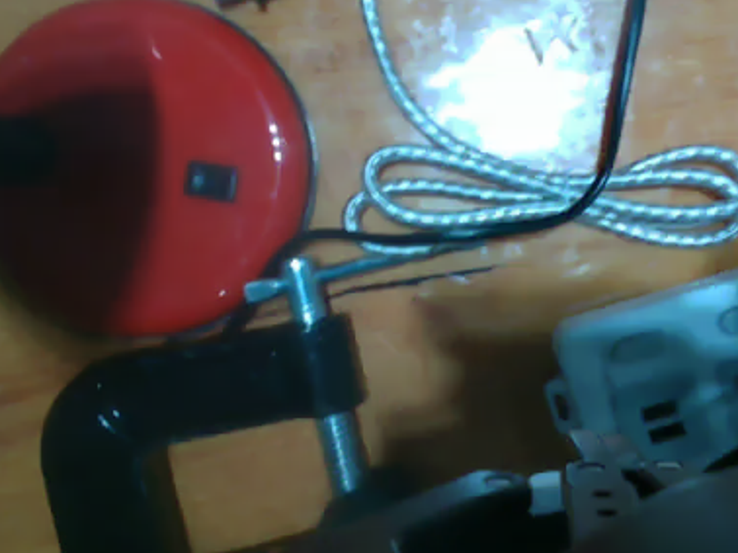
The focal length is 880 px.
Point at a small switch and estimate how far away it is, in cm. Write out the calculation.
Position in the image: (209, 178)
Opposite edges: (186, 177), (236, 185)
Apparent size = √((236 - 186)² + (185 - 177)²) = 51 px
Real size ≈ 2.0 cm
Depth = focal length · real size / apparent size = 880 · 2.0 / 51 = 34.5 cm
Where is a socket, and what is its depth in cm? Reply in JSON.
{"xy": [696, 362], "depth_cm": 31.9}
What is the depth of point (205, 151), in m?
0.34
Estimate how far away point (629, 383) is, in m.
0.32
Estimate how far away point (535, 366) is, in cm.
35.5
